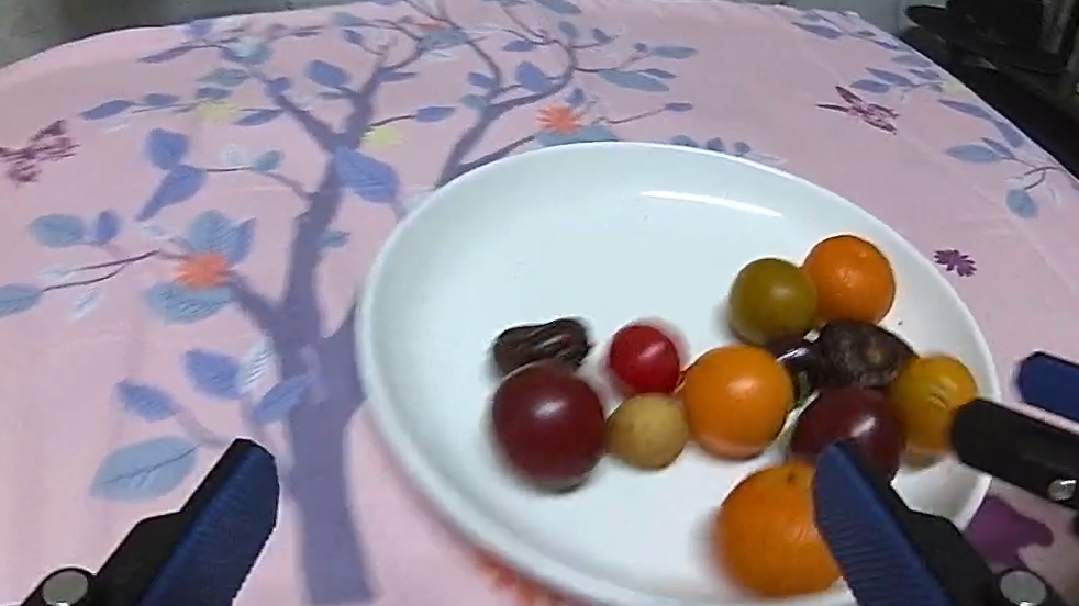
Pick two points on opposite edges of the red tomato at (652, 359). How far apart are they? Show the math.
Physical size ≈ 2.7 cm
Edge pixels: (607, 359), (682, 359)
Size in the image = 682 − 607 = 75 px
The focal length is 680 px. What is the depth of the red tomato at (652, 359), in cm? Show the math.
Distance from the camera = focal length × physical size ÷ size in the image = 680 × 2.7 ÷ 75 = 24.5 cm
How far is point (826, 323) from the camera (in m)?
0.26
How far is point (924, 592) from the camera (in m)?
0.07
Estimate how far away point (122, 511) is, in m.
0.19
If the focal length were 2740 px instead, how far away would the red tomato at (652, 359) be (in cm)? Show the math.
Distance from the camera = focal length × physical size ÷ size in the image = 2740 × 2.7 ÷ 75 = 98.6 cm
